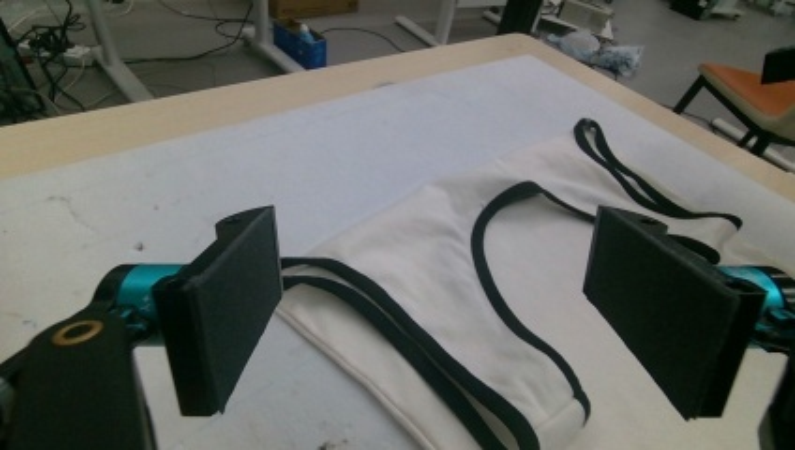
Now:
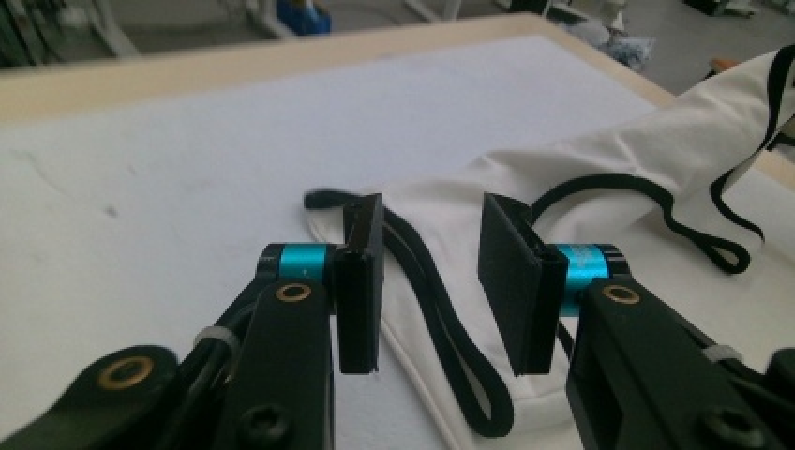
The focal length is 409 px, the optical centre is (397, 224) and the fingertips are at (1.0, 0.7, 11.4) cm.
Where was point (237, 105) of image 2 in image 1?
[247, 140]
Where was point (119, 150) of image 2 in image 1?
[142, 190]
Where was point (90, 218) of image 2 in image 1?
[123, 255]
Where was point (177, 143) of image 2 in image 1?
[194, 179]
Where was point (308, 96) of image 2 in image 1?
[313, 128]
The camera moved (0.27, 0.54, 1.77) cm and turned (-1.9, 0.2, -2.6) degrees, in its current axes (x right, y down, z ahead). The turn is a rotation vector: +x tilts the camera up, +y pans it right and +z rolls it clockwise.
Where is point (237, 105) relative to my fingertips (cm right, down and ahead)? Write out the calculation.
Match in image 1: (247, 140)
Lens distortion: small
Without the rotation = (247, 140) rotated by (1.9, -0.2, 2.6) degrees = (249, 119)
Parallax in y = 119 - 105 = 14 px
Pixels from centre = 119 - 224 = -105 px
Depth = (focal length × move down - pixels from centre × move ahead) / parallax = (409 × 0.54 - (-105) × 1.77) / 14 = (220.86 - (-185.85)) / 14 = 406.71 / 14 = 29.1 cm
Right of the camera = (x - centre x) × depth / focal length = (237 - 397) × 29.1 / 409 = -11.4 cm
Down from the camera = (y - centre y) × depth / focal length = (105 - 224) × 29.1 / 409 = -8.5 cm
Offset = (right, down, depth) - fingertips = (-11.4, -8.5, 29.1) - (1.0, 0.7, 11.4) = (-12.4, -9.2, 17.7) cm
Is that point where the fingertips would close? no
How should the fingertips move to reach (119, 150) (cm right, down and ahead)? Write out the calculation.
Match in image 1: (142, 190)
Lens distortion: small
Without the rotation = (142, 190) rotated by (1.9, -0.2, 2.6) degrees = (141, 165)
Parallax in x = 141 - 119 = 22 px
Pixels from centre = 141 - 397 = -256 px
Depth = (focal length × move right - pixels from centre × move ahead) / parallax = (409 × 0.27 - (-256) × 1.77) / 22 = (110.43 - (-453.12)) / 22 = 563.55 / 22 = 25.6 cm
Right of the camera ≈ -17.7 cm
Down from the camera ≈ -4.7 cm
Offset = (right, down, depth) - fingertips = (-17.7, -4.7, 25.6) - (1.0, 0.7, 11.4) = (-18.7, -5.4, 14.2) cm
Is that point where the fingertips would close? no
